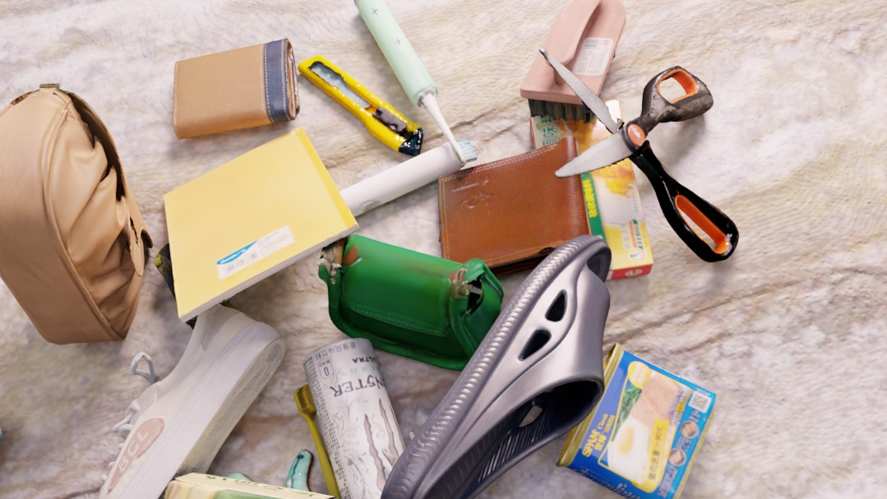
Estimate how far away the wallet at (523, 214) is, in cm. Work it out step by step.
Edge pixels: (440, 240), (583, 194)
Physical size ≈ 12.4 cm
Size in the image = √((583 - 440)² + (240 - 194)²) = 150 px
Focal length ≈ 750 px
Distance from the camera = focal length · physical size / size in the image = 750 · 12.4 / 150 = 62.0 cm
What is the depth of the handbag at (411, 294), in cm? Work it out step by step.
Edge pixels: (318, 275), (500, 312)
Physical size ≈ 14.2 cm
Size in the image = √((500 - 318)² + (312 - 275)²) = 186 px
Distance from the camera = focal length · physical size / size in the image = 750 · 14.2 / 186 = 57.3 cm
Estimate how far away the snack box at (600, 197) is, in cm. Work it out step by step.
Edge pixels: (546, 115), (639, 276)
Physical size ≈ 15.7 cm
Size in the image = √((639 - 546)² + (276 - 115)²) = 186 px
Distance from the camera = focal length · physical size / size in the image = 750 · 15.7 / 186 = 63.3 cm
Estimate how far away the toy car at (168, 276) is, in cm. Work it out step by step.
Edge pixels: (165, 244), (229, 307)
Physical size ≈ 7.7 cm
Size in the image = √((229 - 165)² + (307 - 244)²) = 90 px
Distance from the camera = focal length · physical size / size in the image = 750 · 7.7 / 90 = 64.2 cm
